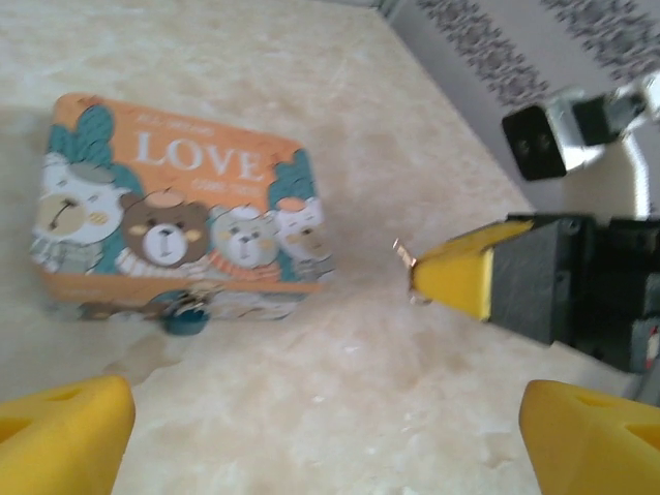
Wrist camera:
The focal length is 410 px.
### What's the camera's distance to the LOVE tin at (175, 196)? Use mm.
Somewhere near 249 mm.

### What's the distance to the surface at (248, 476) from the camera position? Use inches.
The depth is 10 in.

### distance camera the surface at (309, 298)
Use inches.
That's 14 in.

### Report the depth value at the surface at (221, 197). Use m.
I'd estimate 0.27 m.

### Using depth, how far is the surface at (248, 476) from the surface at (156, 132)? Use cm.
Just about 23 cm.

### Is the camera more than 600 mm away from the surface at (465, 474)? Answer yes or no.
no

